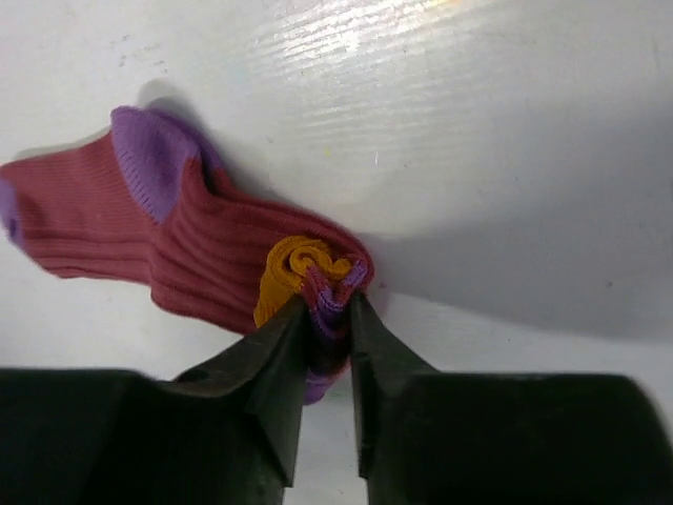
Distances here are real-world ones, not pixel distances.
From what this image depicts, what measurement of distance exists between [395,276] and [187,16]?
4.46 inches

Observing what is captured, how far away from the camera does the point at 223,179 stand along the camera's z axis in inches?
6.30

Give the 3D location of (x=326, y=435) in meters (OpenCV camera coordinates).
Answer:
(-0.010, 0.104, 0.233)

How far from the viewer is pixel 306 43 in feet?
0.40

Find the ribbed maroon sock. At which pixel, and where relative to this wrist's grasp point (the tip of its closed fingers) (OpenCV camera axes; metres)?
(210, 253), offset (-0.050, -0.017, 0.020)

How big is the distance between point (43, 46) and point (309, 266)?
156 millimetres

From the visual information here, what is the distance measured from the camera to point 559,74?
3.80 inches

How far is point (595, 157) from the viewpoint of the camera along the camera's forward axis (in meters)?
0.10

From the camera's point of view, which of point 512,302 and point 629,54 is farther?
point 512,302

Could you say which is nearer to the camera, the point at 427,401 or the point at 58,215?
the point at 427,401

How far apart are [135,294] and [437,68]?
22.7 centimetres

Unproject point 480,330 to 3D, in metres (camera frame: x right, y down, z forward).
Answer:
(0.048, 0.028, 0.145)

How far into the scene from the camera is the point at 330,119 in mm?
131

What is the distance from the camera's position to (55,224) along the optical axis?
0.22m

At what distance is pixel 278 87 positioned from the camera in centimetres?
13.4

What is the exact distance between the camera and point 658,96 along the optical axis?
90mm

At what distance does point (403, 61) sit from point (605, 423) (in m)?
0.10

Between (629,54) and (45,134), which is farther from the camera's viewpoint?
(45,134)
